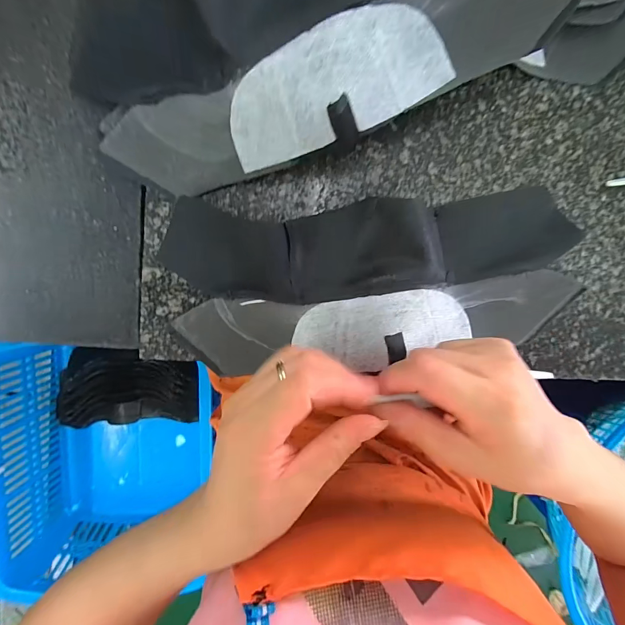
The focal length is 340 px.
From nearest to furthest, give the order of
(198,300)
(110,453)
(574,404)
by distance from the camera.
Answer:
1. (198,300)
2. (574,404)
3. (110,453)

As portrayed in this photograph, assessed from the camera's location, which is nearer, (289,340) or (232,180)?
(232,180)

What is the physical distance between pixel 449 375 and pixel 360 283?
10.8 cm

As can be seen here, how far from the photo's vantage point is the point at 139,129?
230 mm

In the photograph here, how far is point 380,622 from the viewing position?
0.19 m

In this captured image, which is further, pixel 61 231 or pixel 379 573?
pixel 61 231

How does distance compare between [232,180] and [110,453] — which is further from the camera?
[110,453]

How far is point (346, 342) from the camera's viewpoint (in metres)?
0.26

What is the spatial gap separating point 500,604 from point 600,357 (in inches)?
8.99

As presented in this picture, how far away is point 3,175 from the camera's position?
24.9 cm

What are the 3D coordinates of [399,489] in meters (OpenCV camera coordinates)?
(0.074, 0.148, 0.296)

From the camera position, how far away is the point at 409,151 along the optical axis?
0.26 metres

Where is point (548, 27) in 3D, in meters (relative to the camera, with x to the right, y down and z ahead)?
(0.139, -0.168, 0.189)

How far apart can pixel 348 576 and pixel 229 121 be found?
0.28 m

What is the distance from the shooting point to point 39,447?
2.476ft

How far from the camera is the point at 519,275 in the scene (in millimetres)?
267

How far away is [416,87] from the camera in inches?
8.04

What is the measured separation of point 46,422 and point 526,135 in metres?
0.99

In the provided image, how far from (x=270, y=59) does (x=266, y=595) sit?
301 millimetres

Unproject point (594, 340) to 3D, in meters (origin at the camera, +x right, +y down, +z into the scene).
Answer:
(0.251, 0.024, 0.299)

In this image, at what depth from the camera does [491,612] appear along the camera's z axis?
18.3 cm

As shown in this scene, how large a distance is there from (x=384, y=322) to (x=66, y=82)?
28.5 centimetres

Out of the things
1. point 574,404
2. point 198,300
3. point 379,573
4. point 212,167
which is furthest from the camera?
point 574,404
